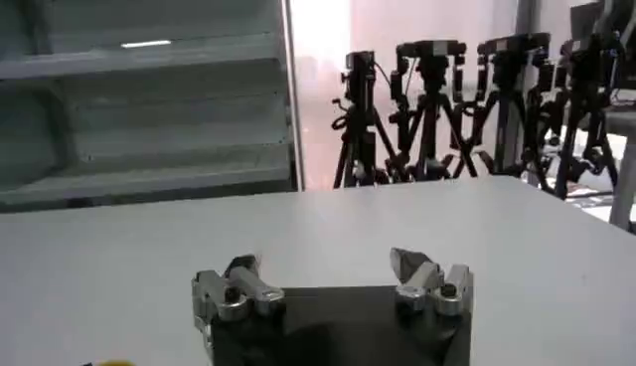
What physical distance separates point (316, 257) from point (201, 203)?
0.991 ft

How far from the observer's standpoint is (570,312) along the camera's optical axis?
0.276m

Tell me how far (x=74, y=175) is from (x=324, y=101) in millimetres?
962

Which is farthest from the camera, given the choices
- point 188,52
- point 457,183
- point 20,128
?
point 20,128

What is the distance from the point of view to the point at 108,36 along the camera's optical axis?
1248 mm

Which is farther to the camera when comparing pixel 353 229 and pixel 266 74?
pixel 266 74

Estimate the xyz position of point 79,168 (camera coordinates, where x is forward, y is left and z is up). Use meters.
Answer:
(1.246, 0.930, 0.080)

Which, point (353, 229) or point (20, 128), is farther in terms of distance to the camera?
point (20, 128)

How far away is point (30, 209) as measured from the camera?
1.120 meters

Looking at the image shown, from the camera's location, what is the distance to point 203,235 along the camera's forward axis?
1.547 feet

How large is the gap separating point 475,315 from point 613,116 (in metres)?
1.320

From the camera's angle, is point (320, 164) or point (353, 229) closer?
point (353, 229)

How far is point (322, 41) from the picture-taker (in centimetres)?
132.2

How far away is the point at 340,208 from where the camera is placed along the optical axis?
53.0cm

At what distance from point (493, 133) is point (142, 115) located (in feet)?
4.688

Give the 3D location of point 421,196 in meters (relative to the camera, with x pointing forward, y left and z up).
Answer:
(0.553, -0.168, -0.012)

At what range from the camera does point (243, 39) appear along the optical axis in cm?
125.6

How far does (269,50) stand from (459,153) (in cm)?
78.9

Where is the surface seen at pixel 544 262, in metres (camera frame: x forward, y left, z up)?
(0.348, -0.237, -0.077)

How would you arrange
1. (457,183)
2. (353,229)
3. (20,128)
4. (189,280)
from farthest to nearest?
1. (20,128)
2. (457,183)
3. (353,229)
4. (189,280)

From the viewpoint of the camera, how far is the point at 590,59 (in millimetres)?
1093

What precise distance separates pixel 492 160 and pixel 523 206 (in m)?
0.922

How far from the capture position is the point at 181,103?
4.274 feet
